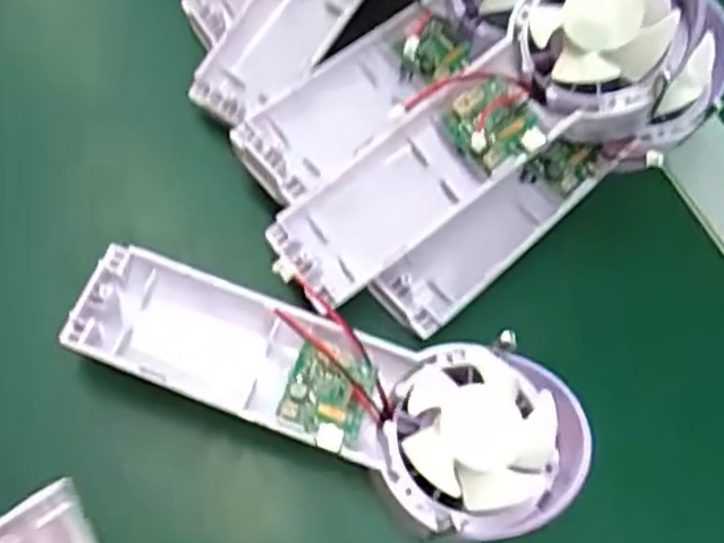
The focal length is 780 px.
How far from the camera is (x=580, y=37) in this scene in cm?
27.5

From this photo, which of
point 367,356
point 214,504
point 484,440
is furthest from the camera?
point 214,504

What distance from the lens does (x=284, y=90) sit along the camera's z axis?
0.314 metres

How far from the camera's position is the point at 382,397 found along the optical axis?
27.6cm

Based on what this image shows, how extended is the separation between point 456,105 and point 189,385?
0.141m

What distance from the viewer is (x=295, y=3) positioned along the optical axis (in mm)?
337

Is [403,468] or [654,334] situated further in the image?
[654,334]

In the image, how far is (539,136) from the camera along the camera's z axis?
0.936 ft

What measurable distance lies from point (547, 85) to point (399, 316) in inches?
4.07

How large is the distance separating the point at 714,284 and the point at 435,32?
0.156m

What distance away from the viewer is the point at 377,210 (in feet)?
1.009

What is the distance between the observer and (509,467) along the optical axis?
0.248 m

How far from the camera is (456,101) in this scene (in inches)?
11.52

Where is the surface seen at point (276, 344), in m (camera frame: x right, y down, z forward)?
(-0.031, 0.026, 0.282)

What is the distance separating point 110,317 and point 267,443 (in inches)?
3.05

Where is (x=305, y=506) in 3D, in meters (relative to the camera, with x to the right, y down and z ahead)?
(-0.023, 0.094, 0.313)

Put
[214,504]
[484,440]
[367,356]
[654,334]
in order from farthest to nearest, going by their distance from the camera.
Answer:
[654,334] → [214,504] → [367,356] → [484,440]

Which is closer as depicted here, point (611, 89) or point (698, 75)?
point (611, 89)

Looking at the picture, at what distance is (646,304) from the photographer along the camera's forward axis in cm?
34.0

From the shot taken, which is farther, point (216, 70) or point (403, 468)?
point (216, 70)

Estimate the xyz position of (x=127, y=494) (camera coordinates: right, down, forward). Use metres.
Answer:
(-0.095, 0.091, 0.314)

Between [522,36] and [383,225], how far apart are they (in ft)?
0.292

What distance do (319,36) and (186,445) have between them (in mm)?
177
